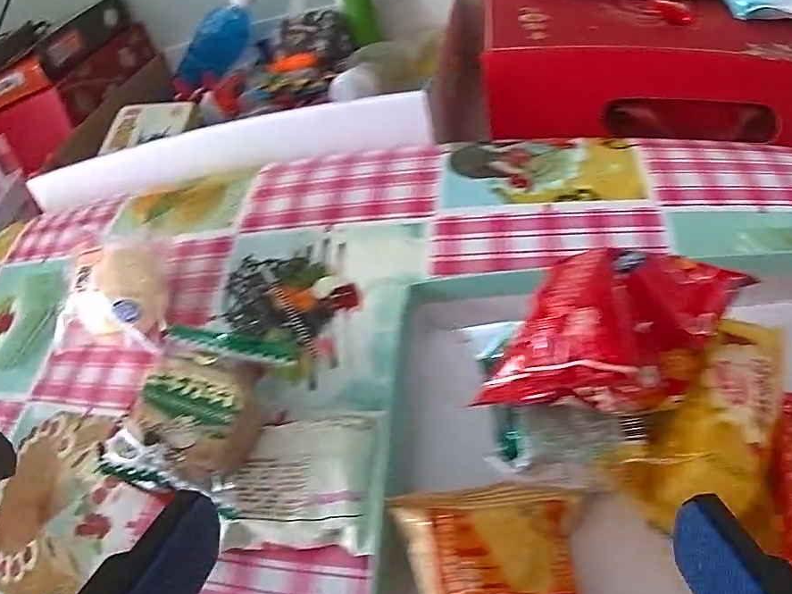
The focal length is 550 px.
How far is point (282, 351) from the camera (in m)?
0.228
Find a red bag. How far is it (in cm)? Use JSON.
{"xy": [611, 330], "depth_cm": 14.2}
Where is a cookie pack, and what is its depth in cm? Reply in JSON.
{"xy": [200, 409], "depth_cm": 20.3}
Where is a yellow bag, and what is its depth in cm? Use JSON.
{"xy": [717, 436], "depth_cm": 15.0}
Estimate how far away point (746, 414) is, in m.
0.151
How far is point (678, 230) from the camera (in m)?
0.272
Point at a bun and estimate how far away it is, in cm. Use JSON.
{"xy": [125, 280], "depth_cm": 25.7}
